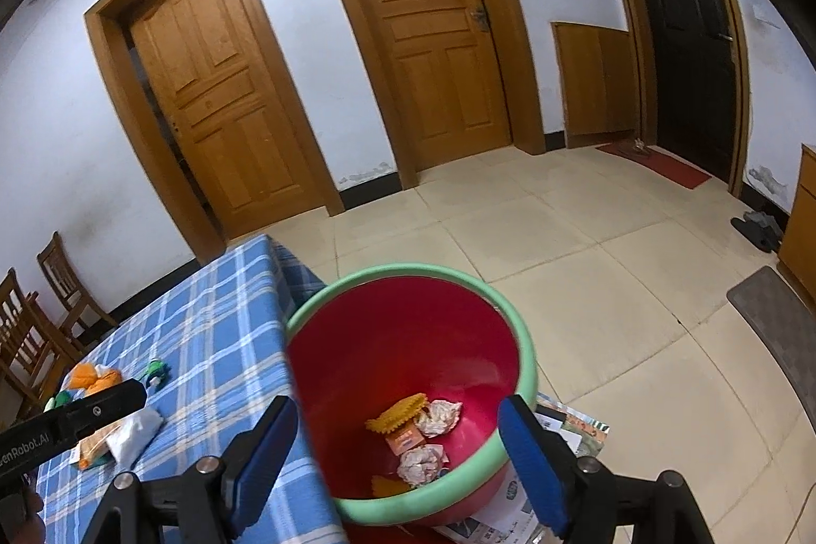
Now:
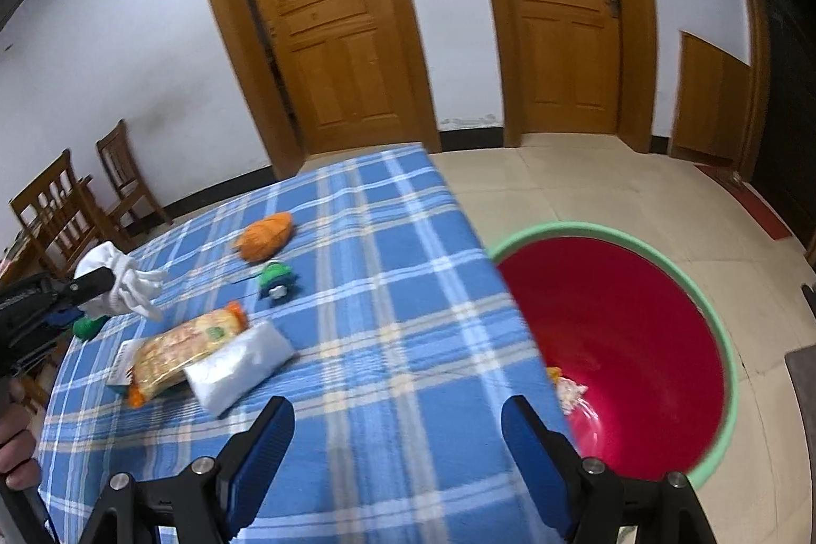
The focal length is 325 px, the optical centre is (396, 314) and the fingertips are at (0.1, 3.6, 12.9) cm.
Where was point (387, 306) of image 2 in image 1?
[211, 378]
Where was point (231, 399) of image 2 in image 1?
[134, 455]
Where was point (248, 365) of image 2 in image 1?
[136, 431]
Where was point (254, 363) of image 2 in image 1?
[139, 429]
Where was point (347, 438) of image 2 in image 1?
[185, 466]
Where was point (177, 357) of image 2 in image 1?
[102, 433]
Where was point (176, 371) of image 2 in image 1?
[102, 442]
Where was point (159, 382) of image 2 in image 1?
[94, 451]
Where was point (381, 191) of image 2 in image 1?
[225, 287]
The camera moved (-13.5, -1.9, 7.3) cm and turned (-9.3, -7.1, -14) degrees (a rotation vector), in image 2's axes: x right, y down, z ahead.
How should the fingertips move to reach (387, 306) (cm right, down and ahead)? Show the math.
Same point in image 1: (211, 378)
Lens distortion: too large to triangulate
Depth ≈ 21.0 cm
Right of the camera = (x − centre x) × depth ÷ focal length = (387 − 396) × 21.0 ÷ 325 = -0.6 cm
Down from the camera = (y − centre y) × depth ÷ focal length = (306 − 314) × 21.0 ÷ 325 = -0.5 cm
Offset = (right, down, depth) − fingertips = (-0.6, -0.5, 21.0) − (0.1, 3.6, 12.9) = (-0.7, -4.1, 8.1) cm
Between the fingers? no
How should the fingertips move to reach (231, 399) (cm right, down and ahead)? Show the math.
Same point in image 1: (134, 455)
Lens distortion: too large to triangulate
Depth ≈ 17.8 cm
Right of the camera ≈ -10.2 cm
Down from the camera ≈ 5.2 cm
Offset = (right, down, depth) − fingertips = (-10.2, 5.2, 17.8) − (0.1, 3.6, 12.9) = (-10.3, 1.6, 4.9) cm
Between the fingers? no
